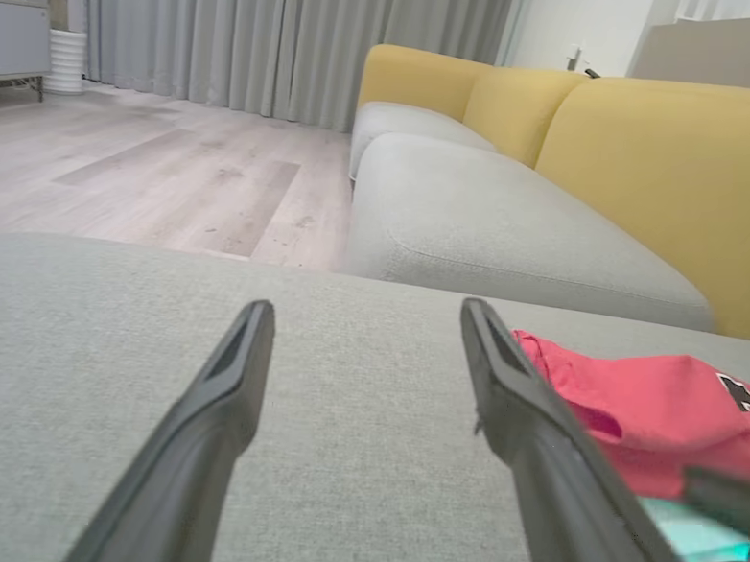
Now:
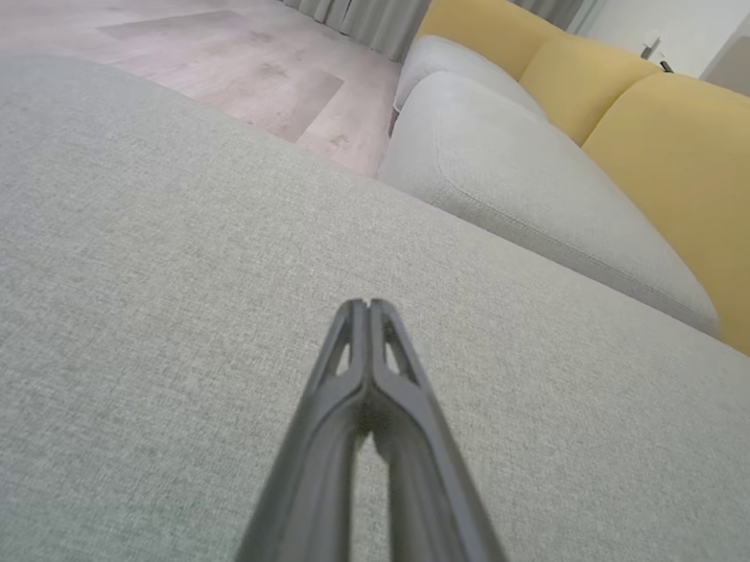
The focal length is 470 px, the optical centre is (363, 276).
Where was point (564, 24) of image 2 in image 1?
[490, 59]
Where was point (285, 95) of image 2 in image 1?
[244, 194]
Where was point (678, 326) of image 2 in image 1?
[657, 335]
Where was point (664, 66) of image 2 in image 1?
[589, 73]
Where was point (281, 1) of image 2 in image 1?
[227, 107]
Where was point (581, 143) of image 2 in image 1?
[533, 165]
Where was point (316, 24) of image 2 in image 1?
[264, 119]
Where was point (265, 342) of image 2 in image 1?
hidden
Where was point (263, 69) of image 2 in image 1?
[219, 175]
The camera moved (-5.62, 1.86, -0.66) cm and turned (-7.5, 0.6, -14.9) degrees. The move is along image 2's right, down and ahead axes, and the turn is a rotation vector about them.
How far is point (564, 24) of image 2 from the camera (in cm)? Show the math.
In image 1: (490, 59)
Lens distortion: small
Without the rotation = (490, 59) rotated by (7.5, -0.6, 14.9) degrees = (556, 24)
Shift in x = 556 - 564 = -8 px, too small to triangulate
Depth by eye ≈ 316.8 cm
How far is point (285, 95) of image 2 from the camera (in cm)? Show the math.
In image 1: (244, 194)
Lens distortion: small
Without the rotation = (244, 194) rotated by (7.5, -0.6, 14.9) degrees = (269, 99)
Shift in x = 269 - 285 = -16 px
Pixels from centre = 269 - 363 = -94 px
Depth = (focal length × move right - pixels from centre × move ahead) / shift = (470 × (-5.62) - (-94) × (-0.66)) / (-16) = (-2641.4 - 62.04) / (-16) = -2703.44 / (-16) = 169.0 cm
